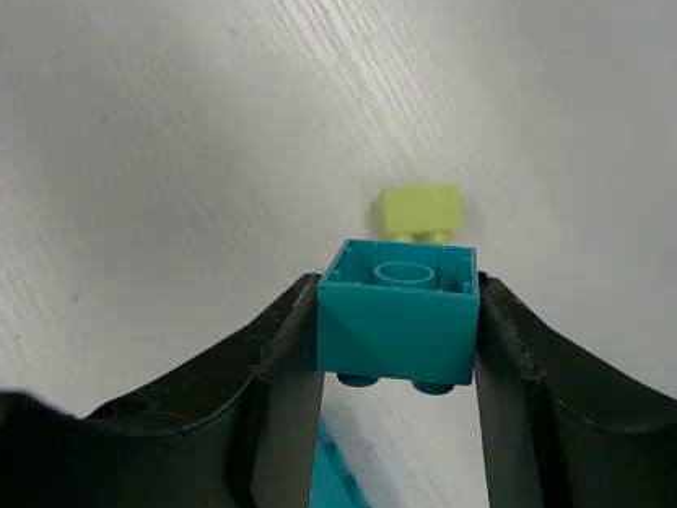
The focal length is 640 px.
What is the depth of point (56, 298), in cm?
26.1
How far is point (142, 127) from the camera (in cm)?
27.6
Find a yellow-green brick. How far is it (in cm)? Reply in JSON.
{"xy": [415, 210], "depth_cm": 26.1}
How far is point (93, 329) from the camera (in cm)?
26.2
